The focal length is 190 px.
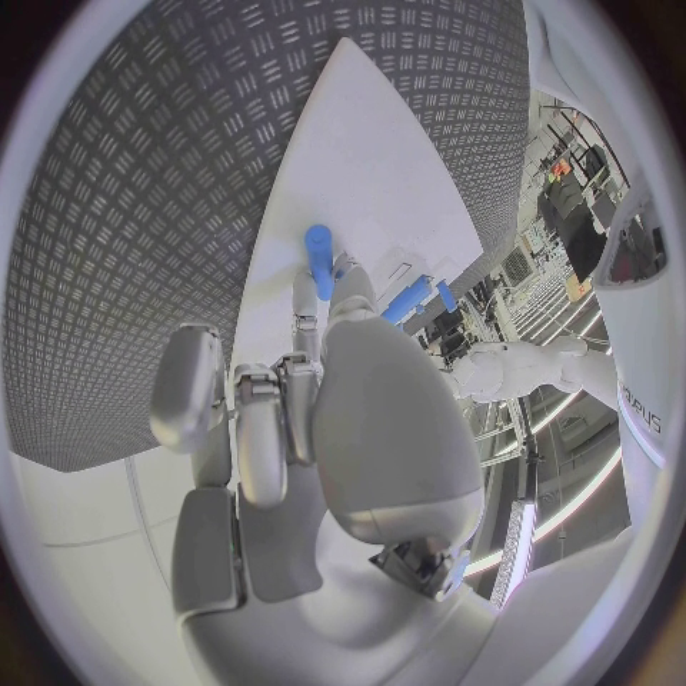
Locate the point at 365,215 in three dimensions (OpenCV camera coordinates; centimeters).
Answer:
(1.8, -6.3, 10.8)

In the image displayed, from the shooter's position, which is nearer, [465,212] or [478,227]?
[465,212]

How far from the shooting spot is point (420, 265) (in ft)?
0.574

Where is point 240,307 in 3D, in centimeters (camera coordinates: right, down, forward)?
(-6.6, -1.9, 12.2)

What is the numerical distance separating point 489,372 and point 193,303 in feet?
1.639

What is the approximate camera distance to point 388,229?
0.128 metres

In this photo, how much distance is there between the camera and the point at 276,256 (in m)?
0.103

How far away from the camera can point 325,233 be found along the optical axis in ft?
0.320

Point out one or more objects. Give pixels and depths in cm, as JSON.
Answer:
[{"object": "blue peg", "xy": [317, 256], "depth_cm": 10.2}]

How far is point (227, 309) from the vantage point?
12.1 cm

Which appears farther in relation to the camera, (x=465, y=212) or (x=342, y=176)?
(x=465, y=212)

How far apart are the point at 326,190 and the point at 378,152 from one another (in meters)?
0.031

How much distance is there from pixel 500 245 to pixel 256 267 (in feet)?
1.676

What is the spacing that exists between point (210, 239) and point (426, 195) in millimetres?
138

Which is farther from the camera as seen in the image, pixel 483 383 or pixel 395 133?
pixel 483 383

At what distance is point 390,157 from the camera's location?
0.081m

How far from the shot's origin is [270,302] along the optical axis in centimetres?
13.4

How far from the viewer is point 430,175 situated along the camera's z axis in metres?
0.099
